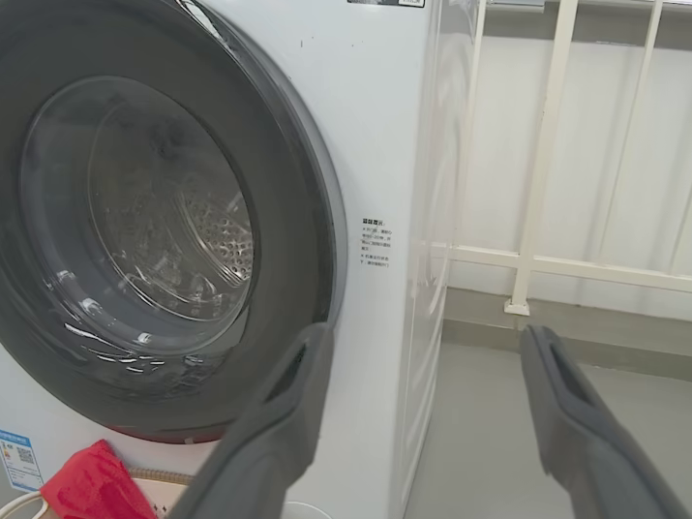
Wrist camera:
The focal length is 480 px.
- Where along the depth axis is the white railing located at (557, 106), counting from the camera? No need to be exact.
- 42 in.
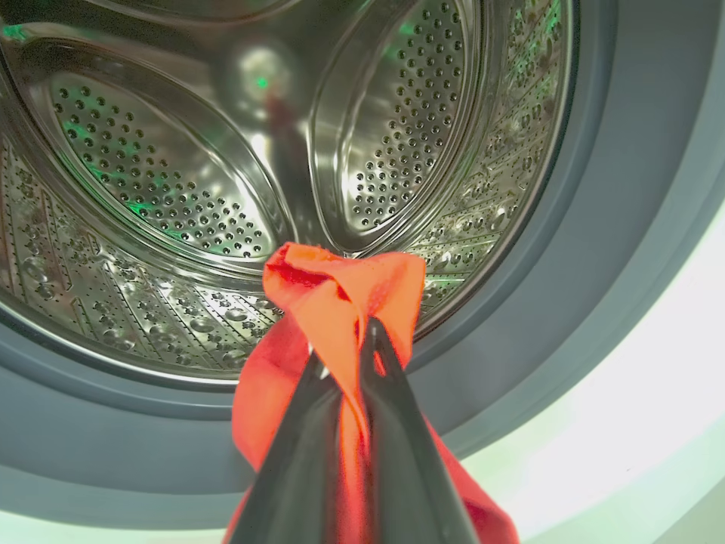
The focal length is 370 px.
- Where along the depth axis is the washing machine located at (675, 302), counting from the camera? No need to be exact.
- 5 in.
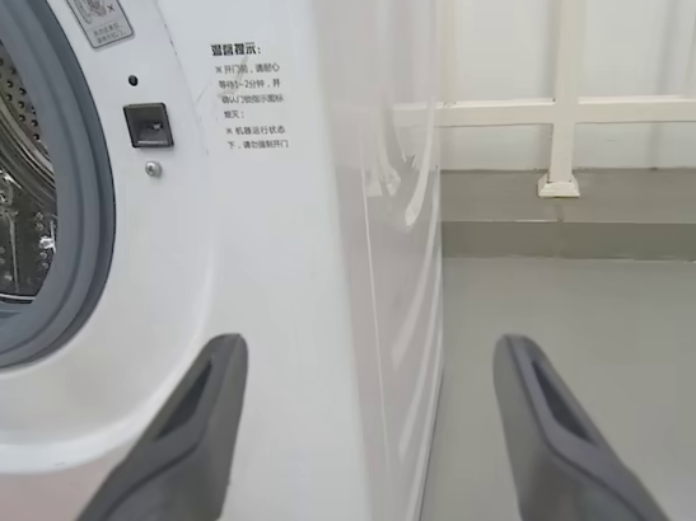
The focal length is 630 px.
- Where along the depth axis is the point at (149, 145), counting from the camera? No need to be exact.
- 12 in.
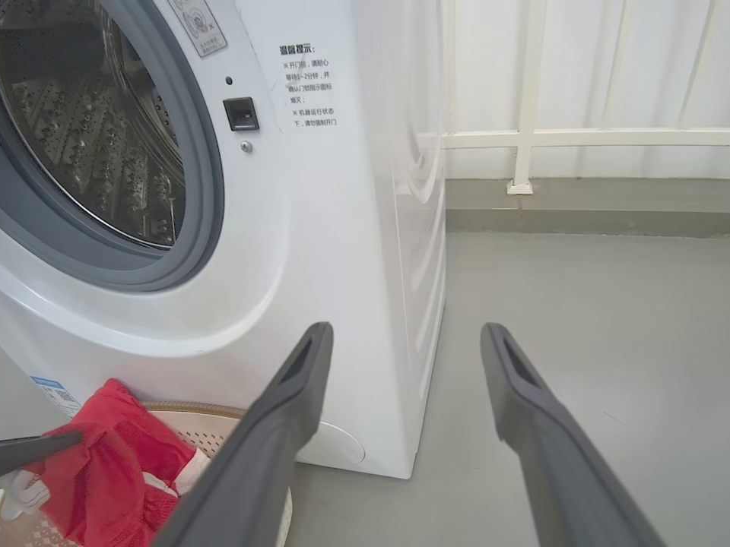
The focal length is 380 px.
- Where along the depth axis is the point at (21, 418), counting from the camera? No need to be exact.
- 27 in.
